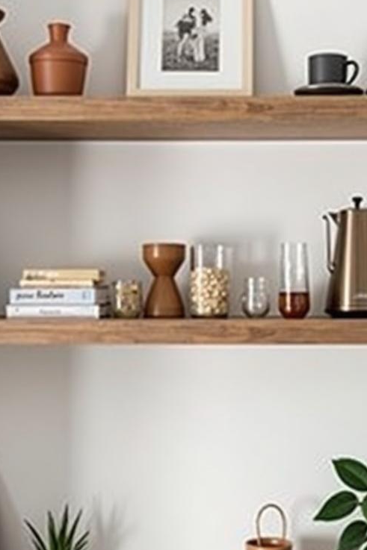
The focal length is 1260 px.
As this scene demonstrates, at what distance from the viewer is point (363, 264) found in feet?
8.07

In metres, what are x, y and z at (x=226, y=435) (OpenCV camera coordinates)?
(0.09, 0.34, 2.62)

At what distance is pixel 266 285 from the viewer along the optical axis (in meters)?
2.61

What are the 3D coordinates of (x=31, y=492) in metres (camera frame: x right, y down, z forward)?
(-0.32, 0.46, 2.63)

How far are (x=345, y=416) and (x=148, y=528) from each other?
48cm

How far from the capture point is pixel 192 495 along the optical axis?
2.62 m

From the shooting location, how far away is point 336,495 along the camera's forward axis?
97.5 inches

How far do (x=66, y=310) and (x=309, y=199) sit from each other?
0.58 m

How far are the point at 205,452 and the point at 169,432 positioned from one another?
0.09m

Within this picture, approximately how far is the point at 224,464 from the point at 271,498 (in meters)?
0.12

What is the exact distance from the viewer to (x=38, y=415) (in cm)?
264

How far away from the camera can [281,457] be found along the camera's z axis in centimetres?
262

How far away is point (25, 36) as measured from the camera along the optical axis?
8.78ft

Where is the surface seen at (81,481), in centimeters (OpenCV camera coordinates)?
(-21, 44, 263)

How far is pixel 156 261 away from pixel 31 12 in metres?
0.62

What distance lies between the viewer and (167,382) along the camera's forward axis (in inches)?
104

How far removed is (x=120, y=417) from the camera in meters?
2.63

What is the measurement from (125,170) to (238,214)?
0.25 m
